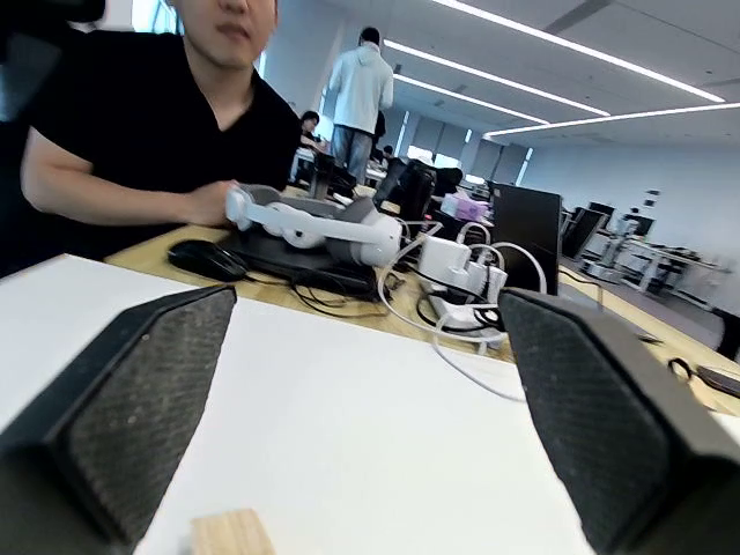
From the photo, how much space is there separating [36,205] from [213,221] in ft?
0.83

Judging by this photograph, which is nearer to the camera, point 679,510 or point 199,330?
point 679,510

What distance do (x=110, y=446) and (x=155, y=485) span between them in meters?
0.02

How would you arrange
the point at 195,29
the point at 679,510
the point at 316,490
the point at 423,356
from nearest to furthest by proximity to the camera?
1. the point at 679,510
2. the point at 316,490
3. the point at 423,356
4. the point at 195,29

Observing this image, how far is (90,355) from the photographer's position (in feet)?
0.19

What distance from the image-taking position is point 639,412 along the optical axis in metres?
0.05

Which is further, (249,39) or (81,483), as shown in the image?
(249,39)

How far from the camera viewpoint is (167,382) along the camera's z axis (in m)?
0.07

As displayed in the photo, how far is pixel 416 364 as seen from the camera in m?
0.41

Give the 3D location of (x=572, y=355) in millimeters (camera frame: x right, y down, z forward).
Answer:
(38, 13, 66)

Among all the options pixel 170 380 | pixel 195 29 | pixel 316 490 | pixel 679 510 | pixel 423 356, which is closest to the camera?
pixel 679 510

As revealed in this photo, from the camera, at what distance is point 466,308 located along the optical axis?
552mm

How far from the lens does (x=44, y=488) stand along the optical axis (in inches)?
1.74

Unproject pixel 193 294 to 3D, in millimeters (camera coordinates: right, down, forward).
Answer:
(-39, 2, 78)

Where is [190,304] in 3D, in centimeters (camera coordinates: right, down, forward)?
(-3.7, 0.4, 7.4)

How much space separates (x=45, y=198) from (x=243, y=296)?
36.9 centimetres

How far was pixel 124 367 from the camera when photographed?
0.06 m

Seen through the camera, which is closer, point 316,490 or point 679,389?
point 679,389

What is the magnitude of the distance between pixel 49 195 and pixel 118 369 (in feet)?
2.21

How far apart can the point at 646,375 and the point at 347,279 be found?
0.51 m

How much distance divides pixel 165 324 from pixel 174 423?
0.066 ft

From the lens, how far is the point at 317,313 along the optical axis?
1.549 ft

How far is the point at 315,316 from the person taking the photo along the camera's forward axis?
1.498ft
